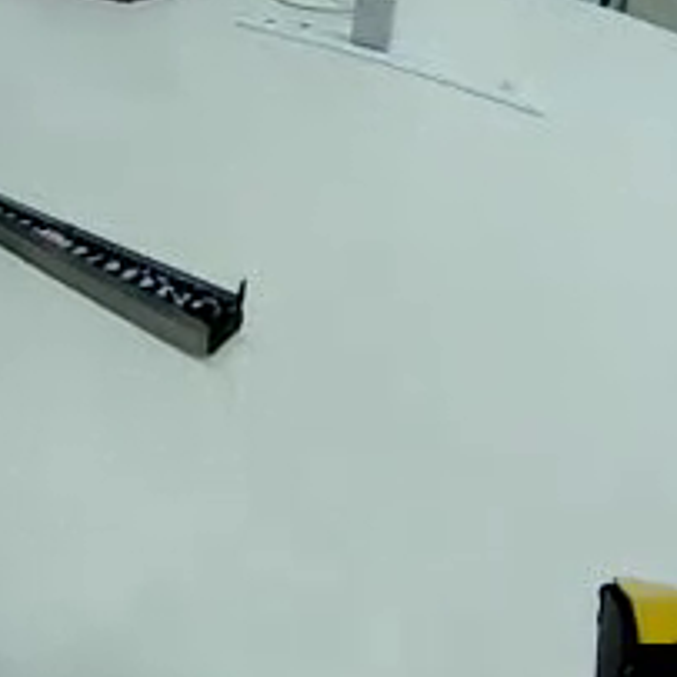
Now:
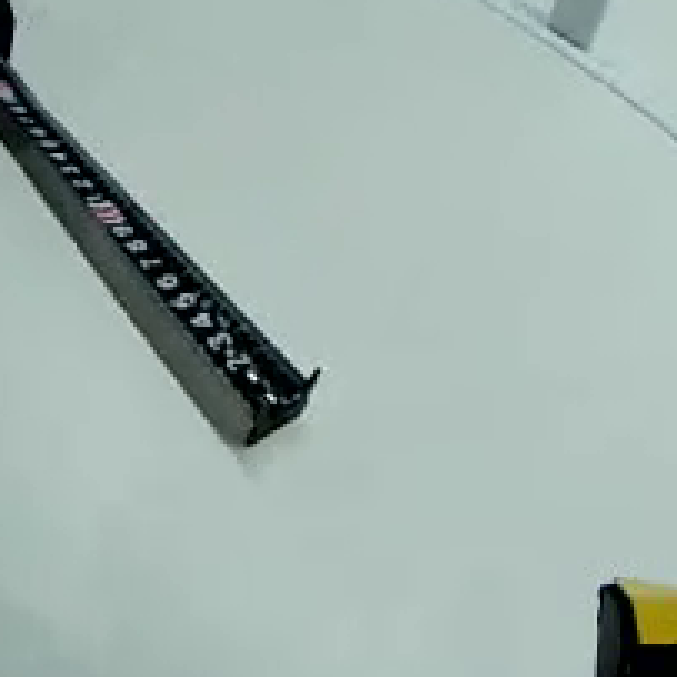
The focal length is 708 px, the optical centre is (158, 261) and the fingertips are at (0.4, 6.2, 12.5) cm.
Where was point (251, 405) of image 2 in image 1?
[207, 325]
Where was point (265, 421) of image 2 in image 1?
[217, 333]
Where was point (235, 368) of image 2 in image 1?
[183, 305]
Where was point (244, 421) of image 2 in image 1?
[203, 339]
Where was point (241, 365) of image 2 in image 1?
[186, 301]
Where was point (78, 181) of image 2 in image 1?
[17, 222]
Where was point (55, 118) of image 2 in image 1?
out of view
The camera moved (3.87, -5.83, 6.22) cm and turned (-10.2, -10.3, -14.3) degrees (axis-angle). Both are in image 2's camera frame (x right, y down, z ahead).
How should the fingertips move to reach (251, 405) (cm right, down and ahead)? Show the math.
Same point in image 1: (207, 325)
Lens distortion: small
With the camera's turn undone = (207, 325) rotated by (10.2, 10.3, 14.3) degrees = (335, 226)
Parallax in y = 226 - 405 = -179 px
Pixels from centre = 226 - 261 = -35 px
Depth = (focal length * move down - pixels from centre * move ahead) / parallax = (708 * (-5.83) - (-35) * 6.22) / (-179) = (-4127.64 - (-217.7)) / (-179) = -3909.94 / (-179) = 21.8 cm
Right of the camera = (x - centre x) * depth / focal length = (251 - 158) * 21.8 / 708 = 2.9 cm
Down from the camera = (y - centre y) * depth / focal length = (405 - 261) * 21.8 / 708 = 4.4 cm
From the fingertips = (right, down, depth) - fingertips = (2.9, 4.4, 21.8) - (0.4, 6.2, 12.5) = (2.5, -1.8, 9.3) cm
Would closing now pinch that exact spot? no
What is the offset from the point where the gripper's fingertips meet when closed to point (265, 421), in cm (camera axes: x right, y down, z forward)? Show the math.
Same point in image 1: (217, 333)
Lens distortion: small
With the camera's turn undone = (217, 333) rotated by (10.2, 10.3, 14.3) degrees = (342, 237)
Parallax in y = 237 - 421 = -184 px
Pixels from centre = 237 - 261 = -24 px
Depth = (focal length * move down - pixels from centre * move ahead) / parallax = (708 * (-5.83) - (-24) * 6.22) / (-184) = (-4127.64 - (-149.28)) / (-184) = -3978.36 / (-184) = 21.6 cm
Right of the camera = (x - centre x) * depth / focal length = (265 - 158) * 21.6 / 708 = 3.3 cm
Down from the camera = (y - centre y) * depth / focal length = (421 - 261) * 21.6 / 708 = 4.9 cm
From the fingertips = (right, down, depth) - fingertips = (3.3, 4.9, 21.6) - (0.4, 6.2, 12.5) = (2.9, -1.3, 9.1) cm
Would closing now pinch that exact spot? no
